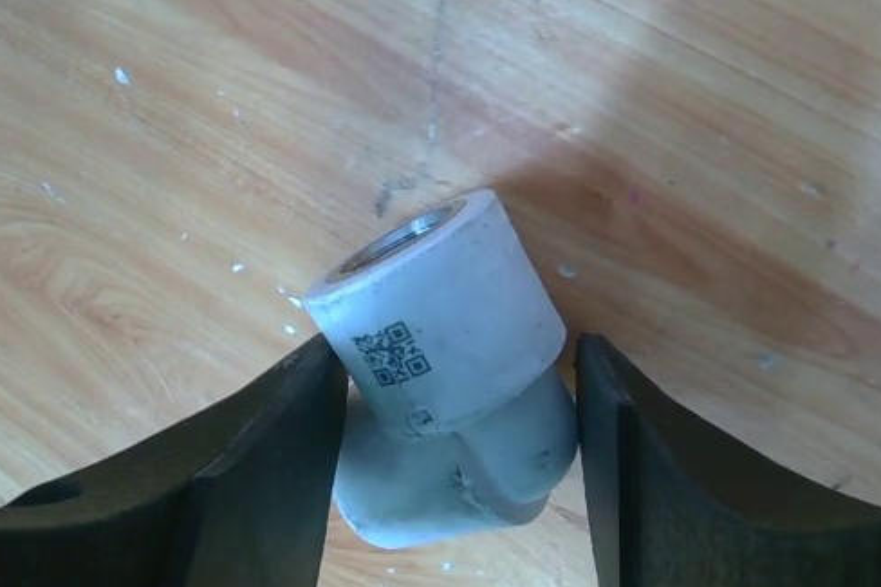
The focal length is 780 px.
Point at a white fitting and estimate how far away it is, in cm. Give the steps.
Pixel: (432, 311)
Edges: (356, 382), (559, 350)
Span in pixels = √((559 − 356)² + (382 − 350)²) = 206 px
Physical span ≈ 3.4 cm
Depth = focal length × physical span / span in pixels = 780 × 3.4 / 206 = 12.9 cm
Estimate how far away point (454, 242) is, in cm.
12.1
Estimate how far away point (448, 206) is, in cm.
14.1
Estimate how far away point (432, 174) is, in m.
0.149
